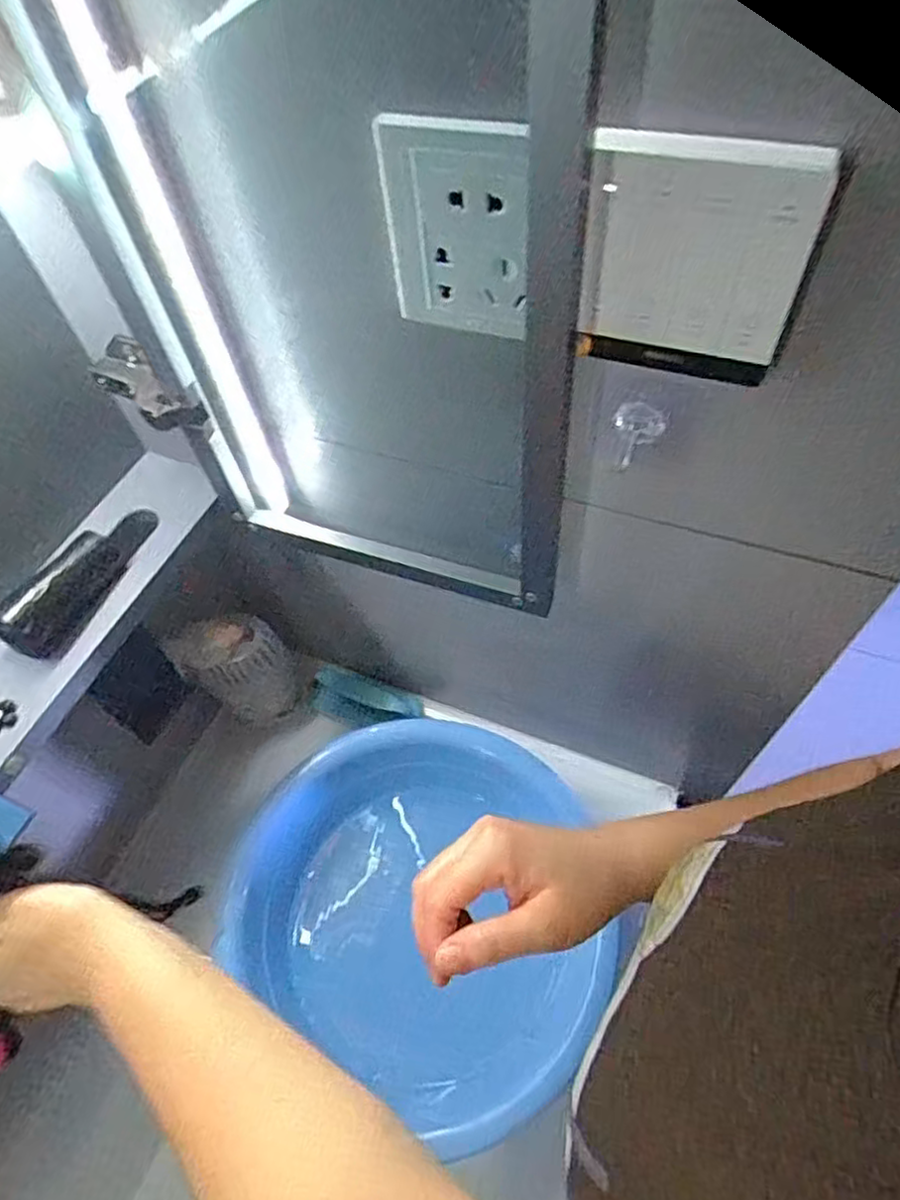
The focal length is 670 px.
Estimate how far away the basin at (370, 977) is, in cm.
60.0
